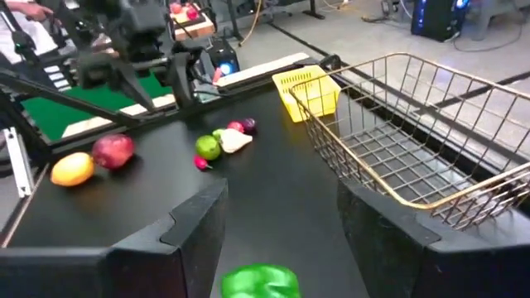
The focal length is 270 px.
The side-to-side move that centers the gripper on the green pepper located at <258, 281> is 0.6 inches to the left.
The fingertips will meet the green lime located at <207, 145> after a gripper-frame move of 4.6 inches to the left, 4.6 inches down and 14.8 inches forward.
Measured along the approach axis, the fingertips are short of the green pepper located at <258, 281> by 3.6 inches.
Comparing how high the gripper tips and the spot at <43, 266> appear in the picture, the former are higher.
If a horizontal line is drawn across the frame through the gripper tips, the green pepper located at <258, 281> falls below it.
